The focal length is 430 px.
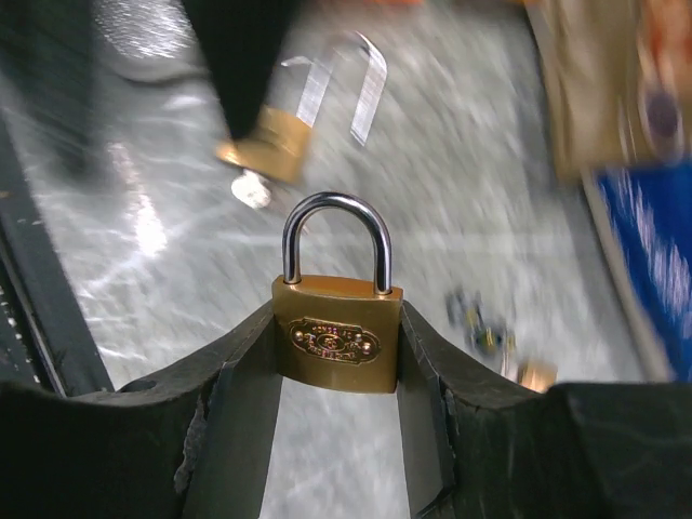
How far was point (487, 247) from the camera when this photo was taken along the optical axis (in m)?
0.33

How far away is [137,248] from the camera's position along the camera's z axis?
29.4cm

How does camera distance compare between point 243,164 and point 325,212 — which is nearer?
point 243,164

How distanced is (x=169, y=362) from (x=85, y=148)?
15.9 centimetres

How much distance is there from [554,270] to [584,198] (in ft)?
0.22

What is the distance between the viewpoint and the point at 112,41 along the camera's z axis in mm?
282

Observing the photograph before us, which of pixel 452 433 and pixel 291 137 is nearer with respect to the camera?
pixel 452 433

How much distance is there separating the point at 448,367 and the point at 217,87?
11.27 inches

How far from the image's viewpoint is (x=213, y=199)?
30.2cm

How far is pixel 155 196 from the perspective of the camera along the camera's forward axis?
29.6 cm

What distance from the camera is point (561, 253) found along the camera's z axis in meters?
0.34

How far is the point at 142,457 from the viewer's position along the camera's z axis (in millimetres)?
55

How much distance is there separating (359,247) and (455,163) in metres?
0.10

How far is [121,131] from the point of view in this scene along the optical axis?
0.29 metres

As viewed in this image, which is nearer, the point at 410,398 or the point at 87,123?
the point at 410,398

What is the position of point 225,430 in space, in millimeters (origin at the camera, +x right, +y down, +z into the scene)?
(-25, 34, 84)

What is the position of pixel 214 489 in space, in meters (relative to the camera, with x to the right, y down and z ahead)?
(-0.026, 0.043, 0.078)

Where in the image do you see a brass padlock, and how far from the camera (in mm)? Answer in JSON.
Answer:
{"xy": [336, 336], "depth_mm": 126}
